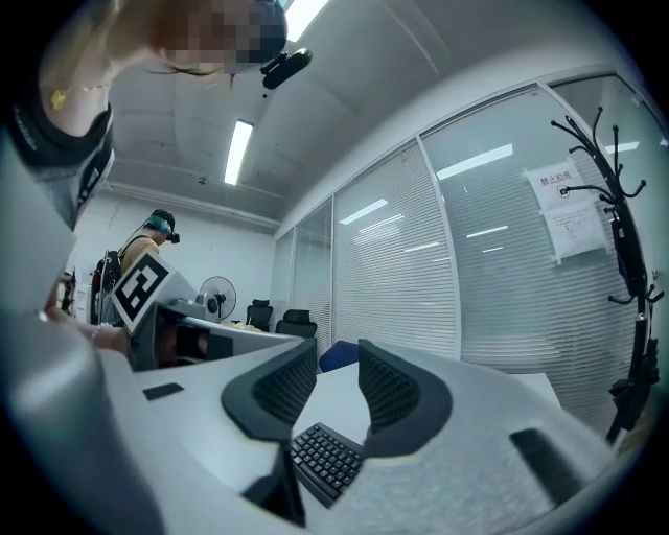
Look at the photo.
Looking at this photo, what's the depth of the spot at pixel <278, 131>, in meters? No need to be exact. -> I'd say 2.00 meters.
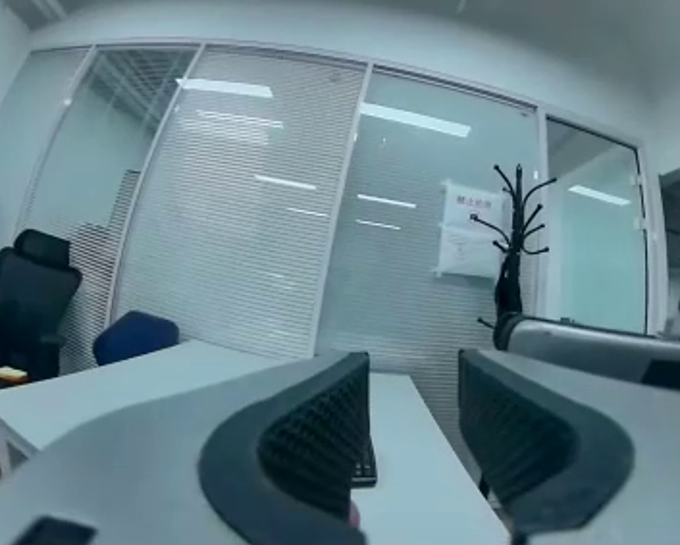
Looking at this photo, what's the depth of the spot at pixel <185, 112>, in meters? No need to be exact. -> I'd say 1.46 meters.
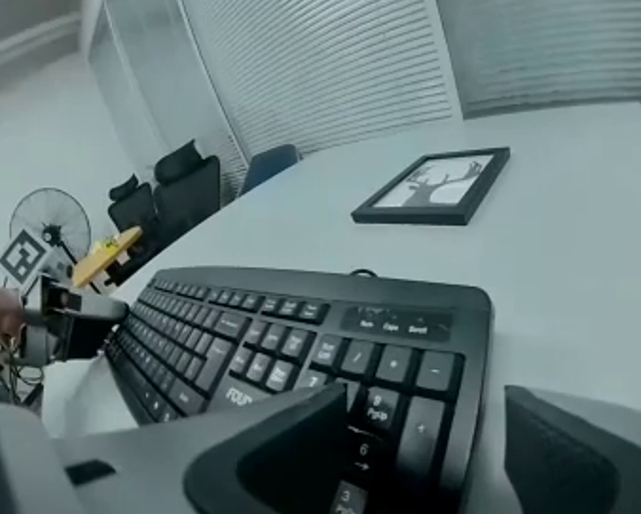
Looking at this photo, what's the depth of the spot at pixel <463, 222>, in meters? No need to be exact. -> I'd say 0.24 meters.
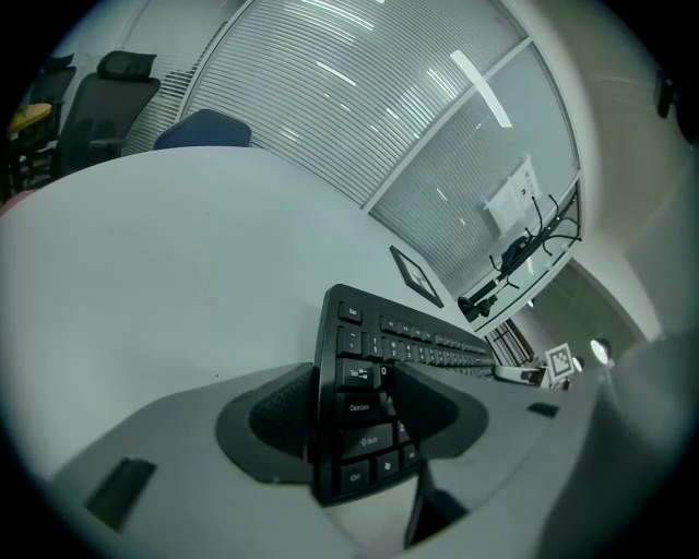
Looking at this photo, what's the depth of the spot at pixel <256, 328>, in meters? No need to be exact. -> I'd say 0.11 meters.
